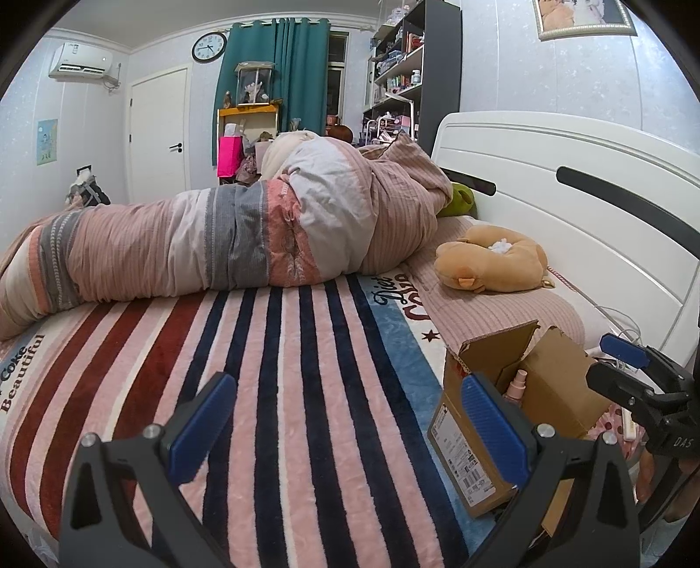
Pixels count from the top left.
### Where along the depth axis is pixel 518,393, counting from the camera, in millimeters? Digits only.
293

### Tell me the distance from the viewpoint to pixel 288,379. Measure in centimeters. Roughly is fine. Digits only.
42

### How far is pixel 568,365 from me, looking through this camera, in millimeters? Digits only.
251

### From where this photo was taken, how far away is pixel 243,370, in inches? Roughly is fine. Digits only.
17

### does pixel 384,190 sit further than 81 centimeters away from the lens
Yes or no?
no

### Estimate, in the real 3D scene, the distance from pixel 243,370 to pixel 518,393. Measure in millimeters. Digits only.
430

